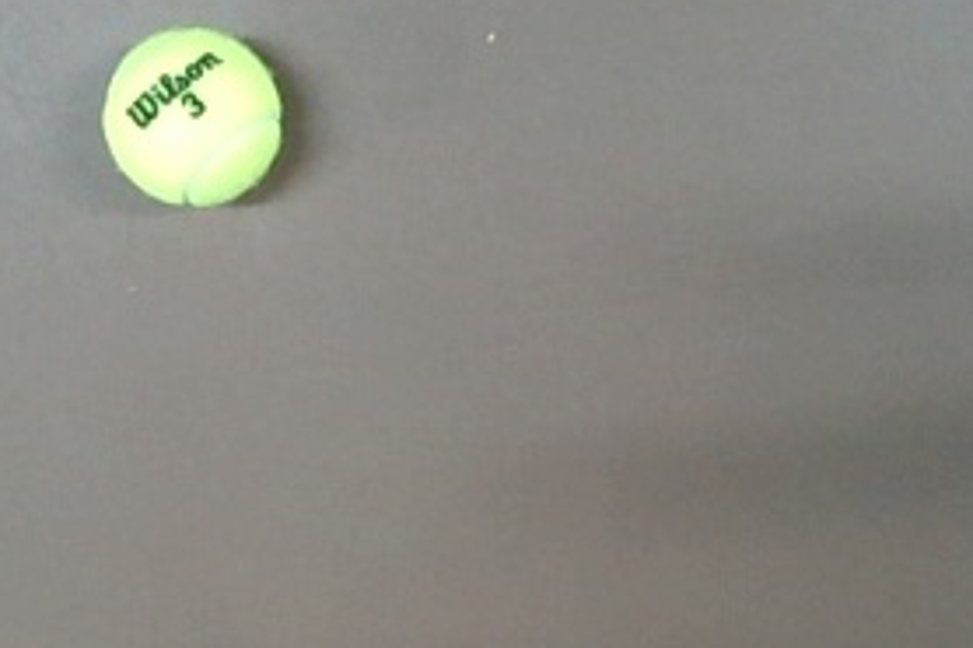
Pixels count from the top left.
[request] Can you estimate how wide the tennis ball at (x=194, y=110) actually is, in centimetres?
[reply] 6.6
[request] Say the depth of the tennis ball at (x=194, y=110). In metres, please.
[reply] 0.501
